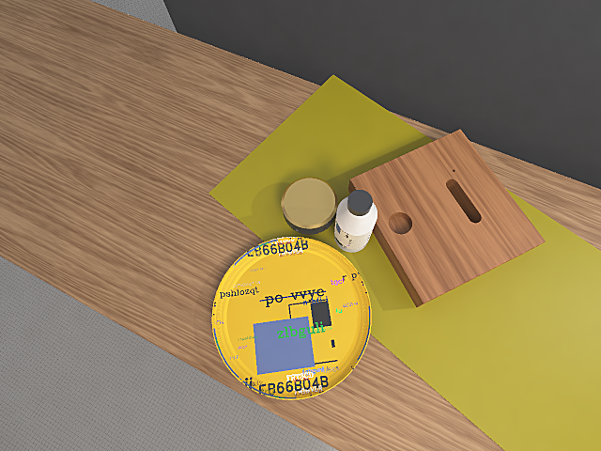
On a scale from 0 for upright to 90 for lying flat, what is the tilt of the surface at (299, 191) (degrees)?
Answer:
Approximately 90°
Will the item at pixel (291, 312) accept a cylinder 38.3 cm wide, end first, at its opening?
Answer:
Nope
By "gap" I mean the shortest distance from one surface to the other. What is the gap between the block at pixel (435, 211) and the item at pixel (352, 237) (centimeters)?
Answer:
Approximately 0.5 cm
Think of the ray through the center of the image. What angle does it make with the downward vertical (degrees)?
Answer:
Approximately 21°
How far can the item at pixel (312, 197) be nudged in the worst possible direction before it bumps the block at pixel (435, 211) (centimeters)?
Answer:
Approximately 2.7 cm
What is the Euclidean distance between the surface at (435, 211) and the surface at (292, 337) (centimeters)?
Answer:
Approximately 27.1 cm
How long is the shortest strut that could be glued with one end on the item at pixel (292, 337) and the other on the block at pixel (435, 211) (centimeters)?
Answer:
Approximately 5.2 cm
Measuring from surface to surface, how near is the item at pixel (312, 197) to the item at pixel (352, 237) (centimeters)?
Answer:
Approximately 0.8 cm
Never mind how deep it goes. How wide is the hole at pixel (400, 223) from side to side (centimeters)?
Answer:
Approximately 3.4 cm
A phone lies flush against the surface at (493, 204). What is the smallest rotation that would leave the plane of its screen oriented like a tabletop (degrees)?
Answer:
Approximately 0°
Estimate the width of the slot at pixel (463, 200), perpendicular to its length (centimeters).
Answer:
Approximately 1.8 cm
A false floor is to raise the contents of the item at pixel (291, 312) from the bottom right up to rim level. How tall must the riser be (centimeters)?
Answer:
Approximately 1.3 cm
